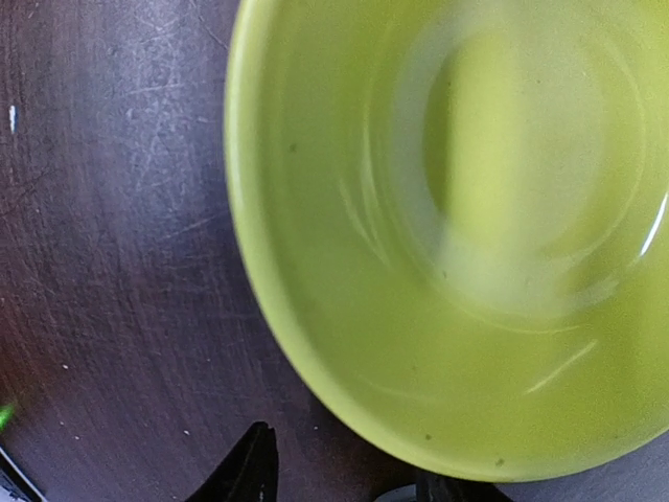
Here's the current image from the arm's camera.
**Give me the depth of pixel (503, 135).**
~70 millimetres

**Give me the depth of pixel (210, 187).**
~85 millimetres

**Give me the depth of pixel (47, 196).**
~87 millimetres

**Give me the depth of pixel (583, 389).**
~65 millimetres

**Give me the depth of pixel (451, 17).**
~65 millimetres

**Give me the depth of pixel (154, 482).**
~147 millimetres

